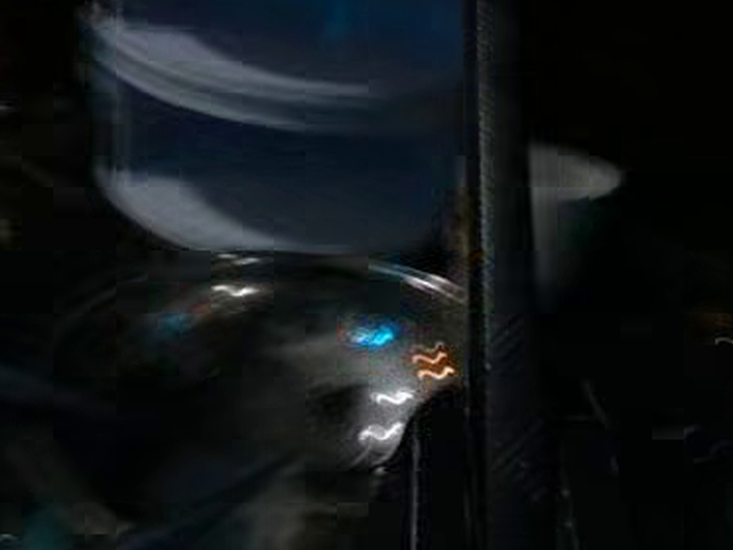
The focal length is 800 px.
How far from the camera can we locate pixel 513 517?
76 millimetres

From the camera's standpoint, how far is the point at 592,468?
0.080m

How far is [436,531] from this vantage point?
0.251ft

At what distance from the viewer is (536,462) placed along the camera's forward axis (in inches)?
3.14

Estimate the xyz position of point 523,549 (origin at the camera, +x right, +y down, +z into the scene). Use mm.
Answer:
(15, 26, 74)

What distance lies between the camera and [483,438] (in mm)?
82

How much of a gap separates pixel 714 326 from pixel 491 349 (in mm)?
391

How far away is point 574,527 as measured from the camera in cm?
7.3

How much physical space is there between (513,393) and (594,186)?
41.9 cm

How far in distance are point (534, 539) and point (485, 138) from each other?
50mm

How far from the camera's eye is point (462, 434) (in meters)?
0.086

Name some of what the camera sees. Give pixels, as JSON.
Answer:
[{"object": "bowl", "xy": [276, 381]}]

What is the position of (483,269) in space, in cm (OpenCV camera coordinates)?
(1.4, -0.1, 9.3)

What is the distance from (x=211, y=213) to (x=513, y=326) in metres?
0.357

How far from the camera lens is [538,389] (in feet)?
0.277
